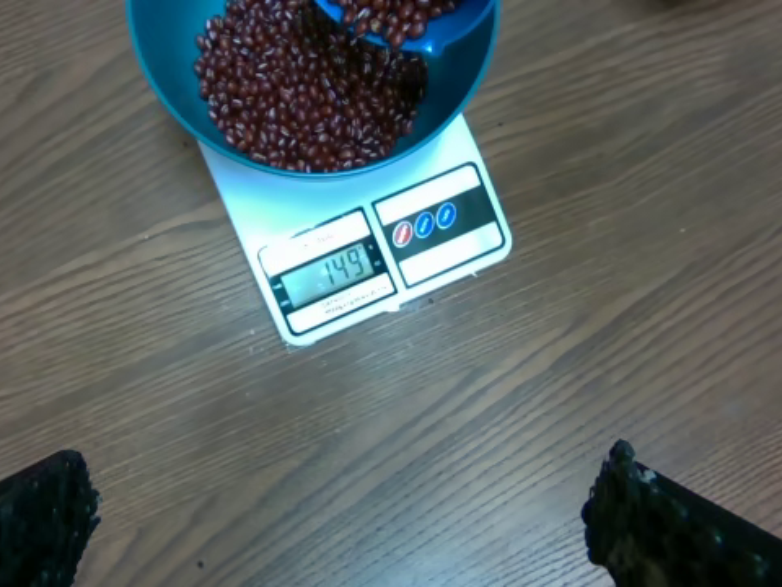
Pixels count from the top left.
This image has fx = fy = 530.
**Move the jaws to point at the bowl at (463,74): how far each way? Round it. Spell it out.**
right: six centimetres / up: six centimetres

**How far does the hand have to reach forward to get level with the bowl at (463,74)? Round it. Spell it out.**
twenty-one centimetres

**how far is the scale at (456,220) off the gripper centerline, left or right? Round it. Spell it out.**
right: six centimetres

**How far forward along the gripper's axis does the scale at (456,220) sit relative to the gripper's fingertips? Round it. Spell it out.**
twenty-four centimetres

